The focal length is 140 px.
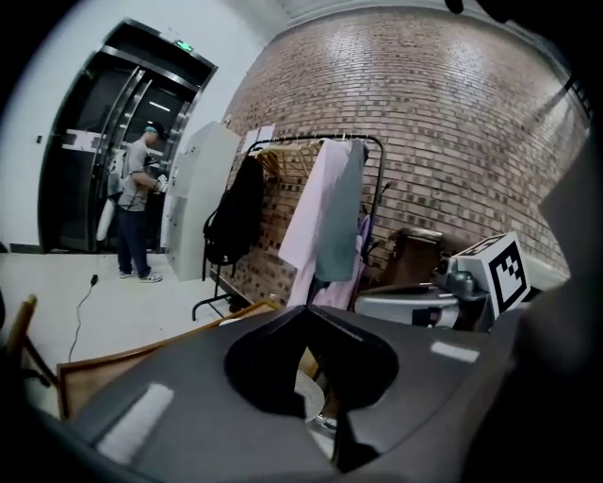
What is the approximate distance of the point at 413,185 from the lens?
69.2cm

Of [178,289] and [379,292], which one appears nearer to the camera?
[379,292]

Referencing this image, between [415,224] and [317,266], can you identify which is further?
[415,224]

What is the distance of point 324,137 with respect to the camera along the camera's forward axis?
2.401 ft

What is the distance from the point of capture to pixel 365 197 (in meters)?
0.84

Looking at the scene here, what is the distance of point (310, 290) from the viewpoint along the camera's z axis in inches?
25.71

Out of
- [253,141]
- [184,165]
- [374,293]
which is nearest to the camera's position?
[374,293]

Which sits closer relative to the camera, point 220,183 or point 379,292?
point 379,292

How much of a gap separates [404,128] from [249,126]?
1.66m

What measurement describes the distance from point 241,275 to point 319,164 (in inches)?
51.51

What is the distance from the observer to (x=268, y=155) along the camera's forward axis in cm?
80.4

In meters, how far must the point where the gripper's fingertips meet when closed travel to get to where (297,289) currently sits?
0.56

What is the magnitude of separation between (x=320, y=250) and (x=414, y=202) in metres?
0.70

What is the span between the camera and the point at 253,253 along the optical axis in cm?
129.8

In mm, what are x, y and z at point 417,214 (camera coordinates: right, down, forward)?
(669, -144, 684)

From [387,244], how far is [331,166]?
22.30 inches

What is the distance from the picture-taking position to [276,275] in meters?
1.16

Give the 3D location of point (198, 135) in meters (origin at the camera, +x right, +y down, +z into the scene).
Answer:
(-1.273, -1.281, 1.280)

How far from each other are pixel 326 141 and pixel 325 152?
2.25 inches

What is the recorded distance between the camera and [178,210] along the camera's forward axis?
1338 millimetres

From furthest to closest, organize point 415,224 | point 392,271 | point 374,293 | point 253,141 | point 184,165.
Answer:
point 253,141
point 184,165
point 415,224
point 392,271
point 374,293

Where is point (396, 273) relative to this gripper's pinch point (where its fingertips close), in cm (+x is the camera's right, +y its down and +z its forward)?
(26.8, 4.5, 25.8)

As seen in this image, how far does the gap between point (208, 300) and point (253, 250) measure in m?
0.62

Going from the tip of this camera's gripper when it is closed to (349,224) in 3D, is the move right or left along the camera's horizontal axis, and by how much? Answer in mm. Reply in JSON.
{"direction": "right", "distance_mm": 139}

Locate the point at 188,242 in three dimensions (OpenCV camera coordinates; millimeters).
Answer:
(-1258, 37, 1340)

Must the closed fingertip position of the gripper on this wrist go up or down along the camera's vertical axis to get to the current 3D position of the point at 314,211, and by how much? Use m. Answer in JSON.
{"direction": "up", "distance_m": 0.151}

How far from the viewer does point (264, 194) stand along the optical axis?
1.25 metres
